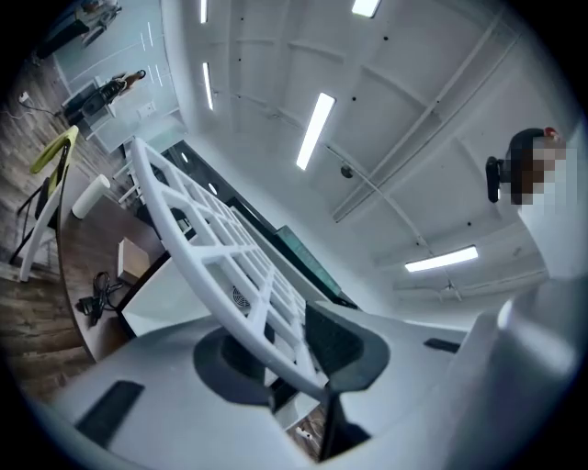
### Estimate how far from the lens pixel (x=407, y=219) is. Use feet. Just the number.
5.8

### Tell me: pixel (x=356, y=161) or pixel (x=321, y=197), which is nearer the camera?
pixel (x=356, y=161)

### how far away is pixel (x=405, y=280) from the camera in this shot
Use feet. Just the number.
8.7

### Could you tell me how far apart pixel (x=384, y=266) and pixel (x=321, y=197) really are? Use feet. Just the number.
6.9

